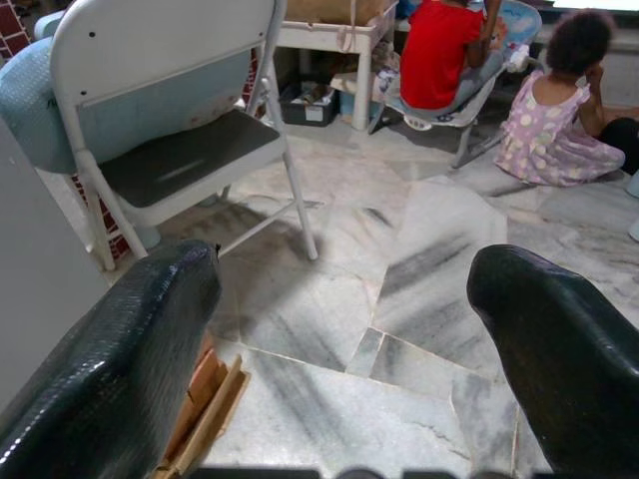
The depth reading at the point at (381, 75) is 164 cm.
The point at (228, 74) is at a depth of 82 cm.
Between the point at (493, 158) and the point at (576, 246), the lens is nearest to the point at (576, 246).
